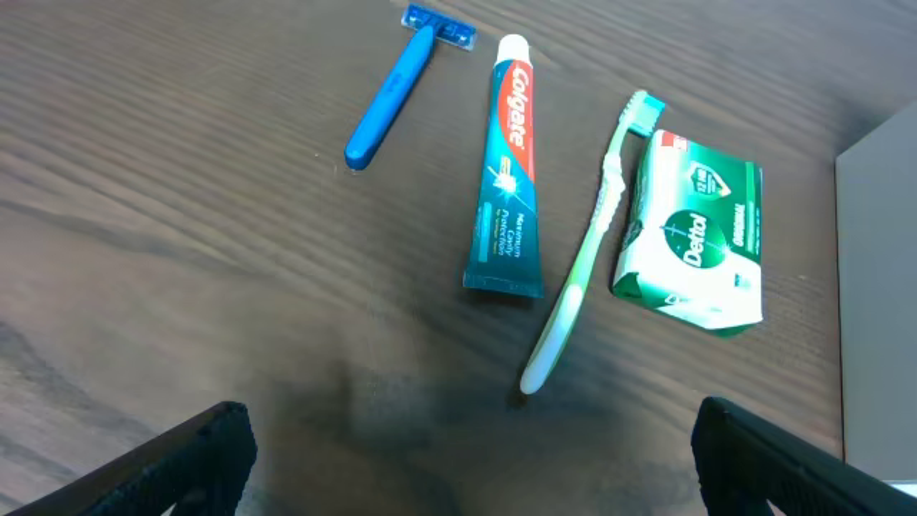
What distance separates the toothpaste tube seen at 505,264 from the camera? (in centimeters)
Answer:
Approximately 19.4cm.
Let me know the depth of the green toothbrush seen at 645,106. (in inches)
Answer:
The camera is 10.0in from the green toothbrush seen at 645,106.
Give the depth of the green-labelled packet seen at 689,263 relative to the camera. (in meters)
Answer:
Its depth is about 0.187m.
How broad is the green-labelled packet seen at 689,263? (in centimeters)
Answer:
Maybe 5.5cm.
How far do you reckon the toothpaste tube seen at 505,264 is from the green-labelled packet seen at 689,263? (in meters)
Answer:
About 0.075m apart.
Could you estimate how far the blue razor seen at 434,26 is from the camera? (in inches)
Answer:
10.1in, roughly.
